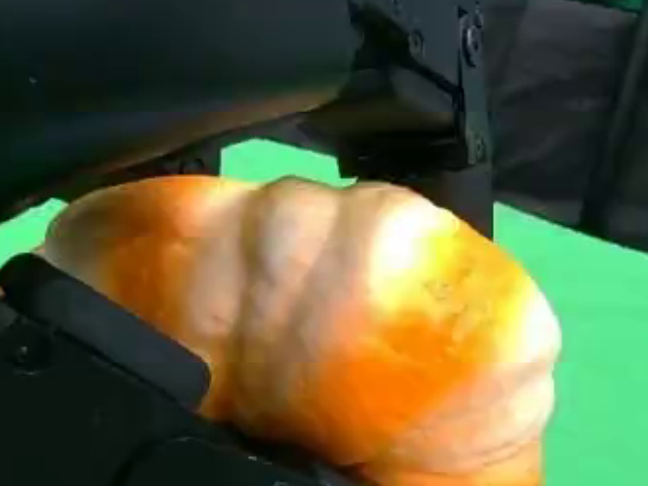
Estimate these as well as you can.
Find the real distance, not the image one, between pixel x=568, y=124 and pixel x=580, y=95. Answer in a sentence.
The segment joining pixel x=568, y=124 and pixel x=580, y=95 has a length of 3.4 cm.
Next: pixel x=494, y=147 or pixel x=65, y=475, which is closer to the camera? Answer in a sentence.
Weighing pixel x=494, y=147 against pixel x=65, y=475 for camera distance, the nearer is pixel x=65, y=475.
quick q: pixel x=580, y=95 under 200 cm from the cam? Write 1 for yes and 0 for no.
1
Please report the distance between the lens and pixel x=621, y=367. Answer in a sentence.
Pixel x=621, y=367 has a depth from the camera of 31.8 cm.
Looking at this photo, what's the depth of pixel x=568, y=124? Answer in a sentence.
The photo places pixel x=568, y=124 at a depth of 85.5 cm.
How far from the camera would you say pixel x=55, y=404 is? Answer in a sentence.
The distance from the camera to pixel x=55, y=404 comes out to 8.1 cm.
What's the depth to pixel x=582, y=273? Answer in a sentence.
From the viewpoint of this photo, pixel x=582, y=273 is 40.3 cm away.
